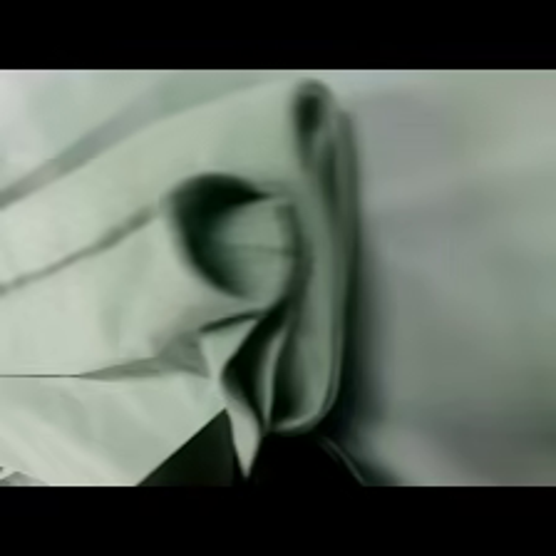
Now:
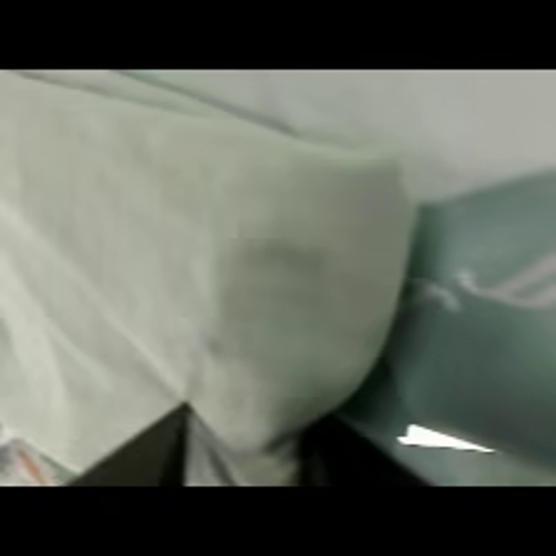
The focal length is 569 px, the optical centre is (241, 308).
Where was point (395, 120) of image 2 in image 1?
out of view
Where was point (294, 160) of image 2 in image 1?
out of view
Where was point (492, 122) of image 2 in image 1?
out of view
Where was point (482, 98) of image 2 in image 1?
out of view
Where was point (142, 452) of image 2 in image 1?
on the gripper
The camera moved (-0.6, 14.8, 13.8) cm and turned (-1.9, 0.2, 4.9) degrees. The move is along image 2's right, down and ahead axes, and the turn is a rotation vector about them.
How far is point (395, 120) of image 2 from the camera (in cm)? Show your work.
In image 1: out of view, so can't triangulate
Depth by eye ~ 11.6 cm
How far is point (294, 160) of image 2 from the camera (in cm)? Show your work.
In image 1: out of view, so can't triangulate
Depth by eye ~ 13.3 cm
